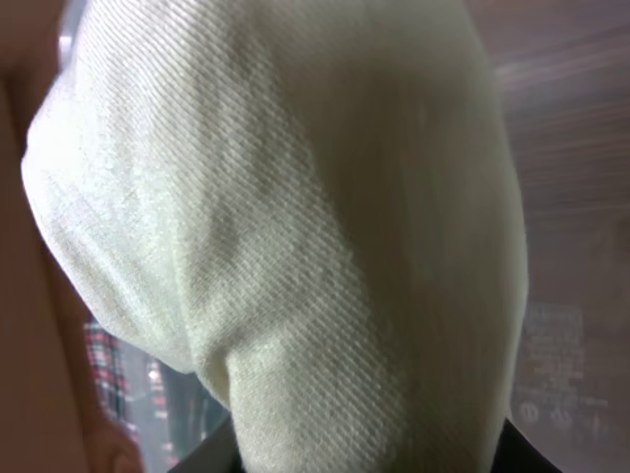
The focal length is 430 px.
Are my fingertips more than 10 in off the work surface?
no

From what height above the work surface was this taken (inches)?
The camera is at 7.8 in.

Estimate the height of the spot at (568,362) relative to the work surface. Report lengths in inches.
Its height is 0.0 in.

